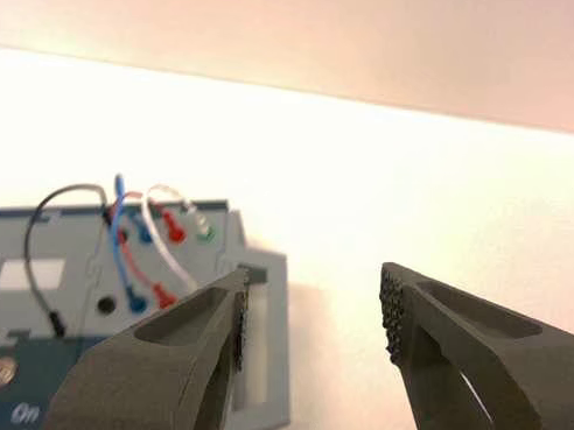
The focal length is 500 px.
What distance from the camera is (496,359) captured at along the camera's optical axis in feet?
0.270

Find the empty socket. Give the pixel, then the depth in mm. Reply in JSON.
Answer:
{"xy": [105, 303], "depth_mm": 358}

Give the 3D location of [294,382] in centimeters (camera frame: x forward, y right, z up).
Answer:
(40.6, 0.6, -13.5)

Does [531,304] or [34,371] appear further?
[531,304]

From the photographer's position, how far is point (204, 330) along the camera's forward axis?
9.5 cm

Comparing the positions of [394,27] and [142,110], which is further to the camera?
[142,110]

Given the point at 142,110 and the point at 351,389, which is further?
the point at 142,110

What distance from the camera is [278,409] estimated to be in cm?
31.9

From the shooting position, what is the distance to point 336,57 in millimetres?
512

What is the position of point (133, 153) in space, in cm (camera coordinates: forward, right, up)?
(52.5, -16.3, 6.6)

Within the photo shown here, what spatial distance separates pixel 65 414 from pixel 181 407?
0.052 feet

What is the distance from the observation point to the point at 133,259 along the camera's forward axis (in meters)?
0.378

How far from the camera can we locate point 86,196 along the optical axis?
0.496 m

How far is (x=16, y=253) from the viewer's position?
38.5 centimetres

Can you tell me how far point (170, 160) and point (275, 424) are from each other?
0.301 metres

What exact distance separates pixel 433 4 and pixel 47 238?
1.262 ft

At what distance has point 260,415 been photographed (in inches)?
12.51

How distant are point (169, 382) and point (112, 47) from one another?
581 millimetres
